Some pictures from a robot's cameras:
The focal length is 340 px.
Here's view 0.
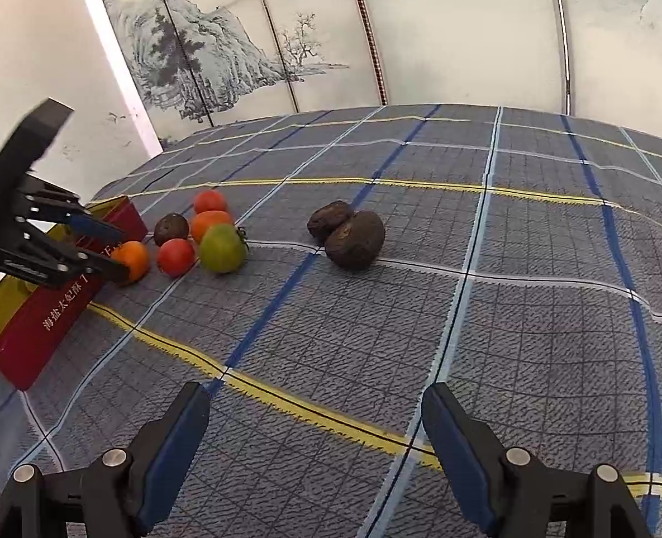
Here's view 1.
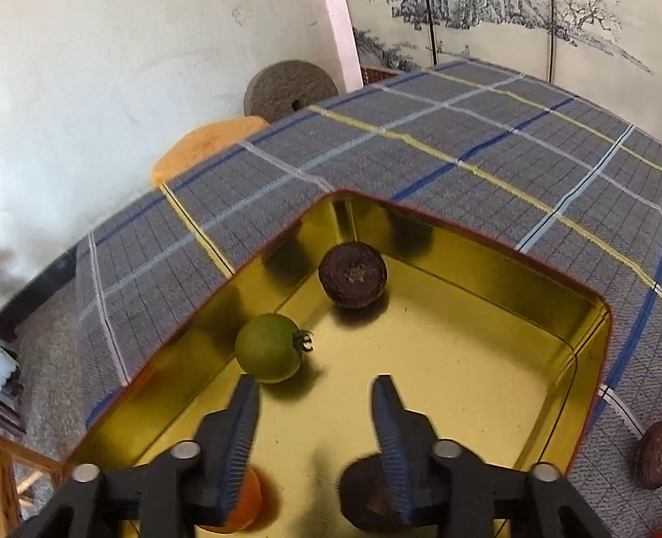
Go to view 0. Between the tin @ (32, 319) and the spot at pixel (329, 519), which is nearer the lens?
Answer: spot at pixel (329, 519)
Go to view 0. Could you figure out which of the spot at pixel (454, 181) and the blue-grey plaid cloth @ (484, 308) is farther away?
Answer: spot at pixel (454, 181)
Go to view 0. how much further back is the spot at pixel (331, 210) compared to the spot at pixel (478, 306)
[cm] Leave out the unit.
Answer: 6.9
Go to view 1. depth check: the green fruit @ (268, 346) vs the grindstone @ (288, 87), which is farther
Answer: grindstone
